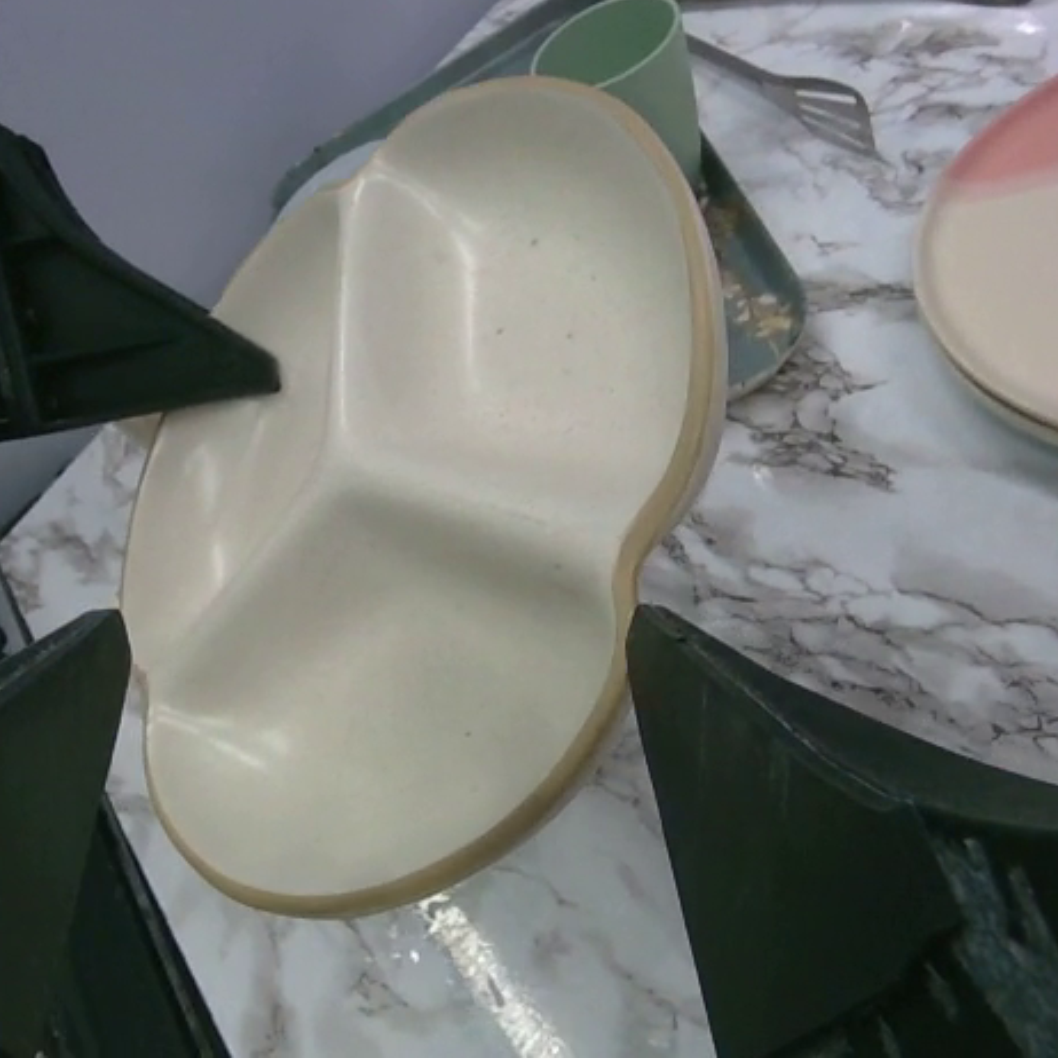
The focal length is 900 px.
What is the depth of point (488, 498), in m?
0.195
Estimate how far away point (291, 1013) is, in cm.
39.5
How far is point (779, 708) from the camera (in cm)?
9.7
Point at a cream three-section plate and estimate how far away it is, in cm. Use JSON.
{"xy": [383, 559], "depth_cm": 22.4}
